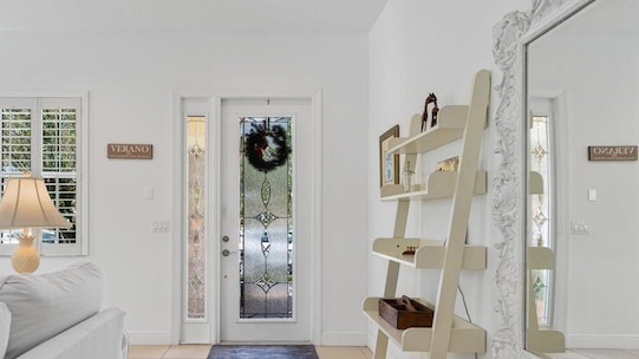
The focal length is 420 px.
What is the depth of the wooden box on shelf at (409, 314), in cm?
211.1
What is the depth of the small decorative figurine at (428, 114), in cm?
219.9
